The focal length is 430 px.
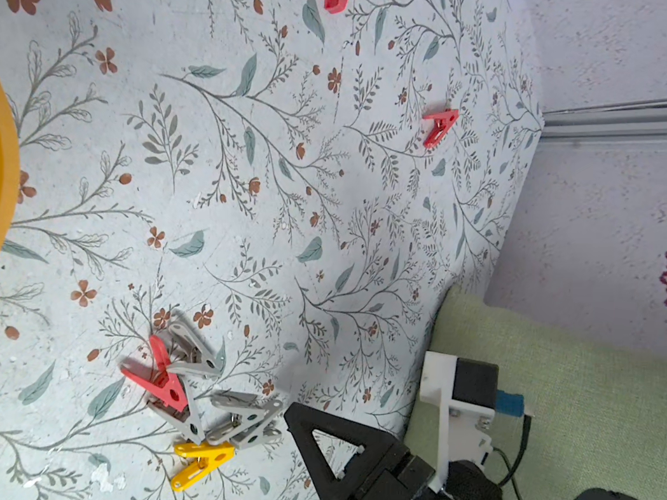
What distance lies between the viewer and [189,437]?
277 mm

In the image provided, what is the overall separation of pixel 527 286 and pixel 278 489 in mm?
535

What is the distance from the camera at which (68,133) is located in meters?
0.193

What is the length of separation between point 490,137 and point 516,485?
0.398 meters

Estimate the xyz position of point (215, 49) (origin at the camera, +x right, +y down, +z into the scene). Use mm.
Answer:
(-74, -116, 265)

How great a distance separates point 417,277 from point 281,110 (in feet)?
0.978

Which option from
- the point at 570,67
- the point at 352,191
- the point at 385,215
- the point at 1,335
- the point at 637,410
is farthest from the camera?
the point at 570,67

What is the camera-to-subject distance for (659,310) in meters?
0.720

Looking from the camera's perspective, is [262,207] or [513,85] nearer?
[262,207]

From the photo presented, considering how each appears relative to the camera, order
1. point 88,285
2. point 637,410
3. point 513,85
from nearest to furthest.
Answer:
point 88,285 < point 637,410 < point 513,85

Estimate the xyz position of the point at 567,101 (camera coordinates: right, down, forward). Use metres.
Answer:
(0.331, -0.206, 0.813)

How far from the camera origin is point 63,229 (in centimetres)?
19.5

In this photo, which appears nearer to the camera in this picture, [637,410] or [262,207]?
[262,207]

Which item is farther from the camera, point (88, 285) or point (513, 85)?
point (513, 85)

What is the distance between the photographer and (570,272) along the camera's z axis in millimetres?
771

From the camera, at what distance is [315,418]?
0.327m

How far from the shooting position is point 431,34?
48.1 centimetres

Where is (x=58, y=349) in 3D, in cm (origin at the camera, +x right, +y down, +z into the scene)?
(-14.8, 5.0, 19.9)

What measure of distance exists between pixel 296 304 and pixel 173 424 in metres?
0.148

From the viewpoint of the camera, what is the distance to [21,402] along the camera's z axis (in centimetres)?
18.5

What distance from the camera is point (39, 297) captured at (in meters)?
0.188

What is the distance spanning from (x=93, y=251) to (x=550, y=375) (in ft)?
1.708

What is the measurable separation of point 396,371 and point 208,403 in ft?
1.004
